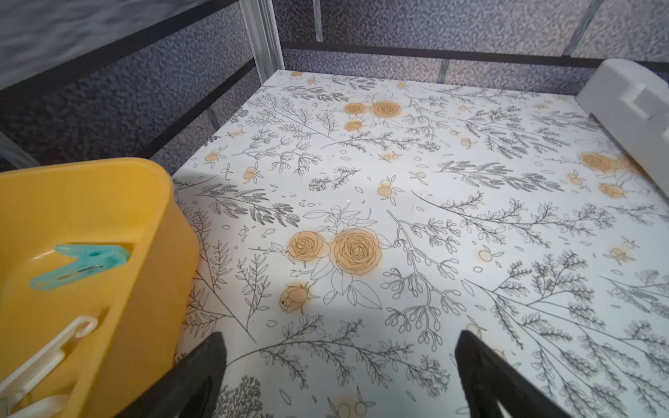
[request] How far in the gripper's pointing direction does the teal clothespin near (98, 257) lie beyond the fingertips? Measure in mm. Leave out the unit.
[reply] 79
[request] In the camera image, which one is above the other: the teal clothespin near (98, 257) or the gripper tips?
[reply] the teal clothespin near (98, 257)
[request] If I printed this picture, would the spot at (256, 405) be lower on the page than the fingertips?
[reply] yes
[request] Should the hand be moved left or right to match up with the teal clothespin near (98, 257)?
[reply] left
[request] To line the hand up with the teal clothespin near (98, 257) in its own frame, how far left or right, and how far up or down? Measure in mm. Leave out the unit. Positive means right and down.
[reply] (-179, 22)
